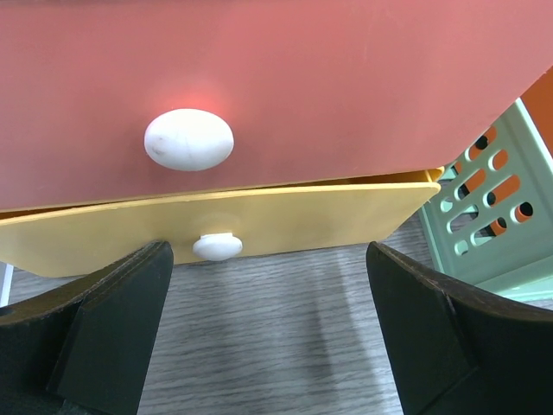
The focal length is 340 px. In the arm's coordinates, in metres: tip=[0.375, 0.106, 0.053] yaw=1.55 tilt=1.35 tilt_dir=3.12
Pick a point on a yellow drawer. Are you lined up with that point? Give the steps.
Yellow drawer: pixel (67, 241)
Going straight down, the gripper lands at: (269, 277)
Offset right in the image: about -0.079 m
Offset up in the image: about -0.003 m
Image right, in the arm's axes = (cos(yaw), sin(yaw)) = (cos(1.55), sin(1.55)) = (0.021, 1.000)
Image up, in the arm's axes = (-sin(yaw), cos(yaw)) = (-1.000, 0.021)
Move = offset right * image right + offset up * image up = -0.079 * (0.021, 1.000) + (-0.003) * (-1.000, 0.021) = (0.001, -0.079) m
Goal = tip + move = (0.375, 0.106) + (0.001, -0.079) = (0.376, 0.027) m
Length of the move = sqrt(0.001^2 + (-0.079)^2) = 0.079 m
Lined up (within 0.02 m)? 0.079 >= 0.02, so no
